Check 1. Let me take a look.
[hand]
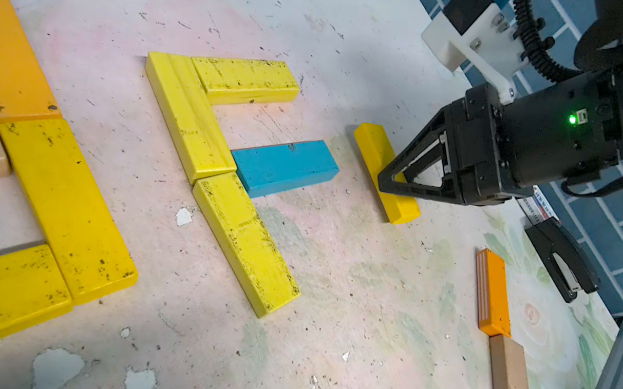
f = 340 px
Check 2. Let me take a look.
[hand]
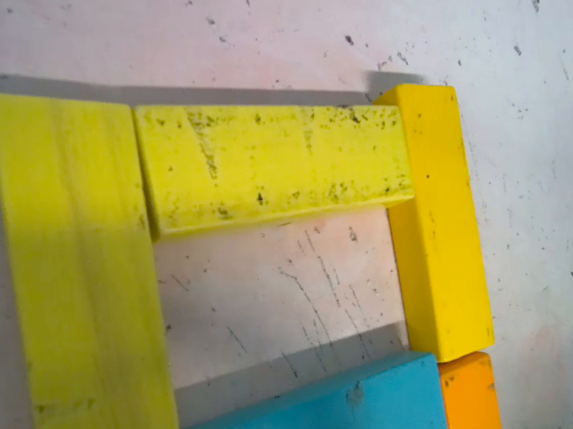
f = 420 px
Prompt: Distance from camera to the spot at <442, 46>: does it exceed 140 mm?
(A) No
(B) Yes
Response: (B) Yes

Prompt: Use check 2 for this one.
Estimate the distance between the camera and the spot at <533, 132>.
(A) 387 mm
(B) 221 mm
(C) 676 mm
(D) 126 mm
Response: (B) 221 mm

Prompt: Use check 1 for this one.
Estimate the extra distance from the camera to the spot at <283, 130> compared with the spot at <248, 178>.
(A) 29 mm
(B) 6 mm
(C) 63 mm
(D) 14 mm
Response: (C) 63 mm

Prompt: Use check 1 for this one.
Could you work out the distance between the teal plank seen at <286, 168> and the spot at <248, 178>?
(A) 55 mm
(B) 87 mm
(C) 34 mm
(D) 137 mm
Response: (C) 34 mm

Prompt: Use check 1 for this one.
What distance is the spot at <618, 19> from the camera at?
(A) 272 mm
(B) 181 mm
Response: (B) 181 mm

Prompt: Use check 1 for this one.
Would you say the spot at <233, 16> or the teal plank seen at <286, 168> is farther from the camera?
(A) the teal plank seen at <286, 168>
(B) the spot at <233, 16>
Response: (B) the spot at <233, 16>

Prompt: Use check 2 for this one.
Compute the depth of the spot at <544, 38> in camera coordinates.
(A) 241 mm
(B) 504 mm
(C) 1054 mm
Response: (A) 241 mm

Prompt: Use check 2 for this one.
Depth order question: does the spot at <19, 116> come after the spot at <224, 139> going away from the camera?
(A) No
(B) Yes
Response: (A) No

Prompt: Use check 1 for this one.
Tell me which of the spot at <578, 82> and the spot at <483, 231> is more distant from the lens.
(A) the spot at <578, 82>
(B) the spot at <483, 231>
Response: (B) the spot at <483, 231>

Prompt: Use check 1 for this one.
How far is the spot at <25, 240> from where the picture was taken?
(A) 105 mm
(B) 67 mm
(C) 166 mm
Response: (C) 166 mm

